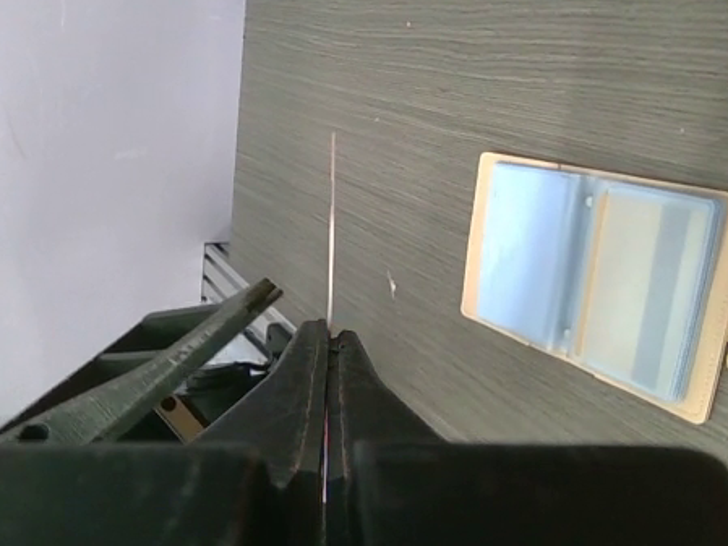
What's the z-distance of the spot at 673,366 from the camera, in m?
0.292 m.
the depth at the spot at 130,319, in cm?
79.5 cm.
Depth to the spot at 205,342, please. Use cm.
17.9 cm.
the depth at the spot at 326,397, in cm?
10.0 cm.
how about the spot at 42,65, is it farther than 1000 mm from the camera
No.
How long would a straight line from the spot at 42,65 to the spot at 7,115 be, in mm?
64 mm.
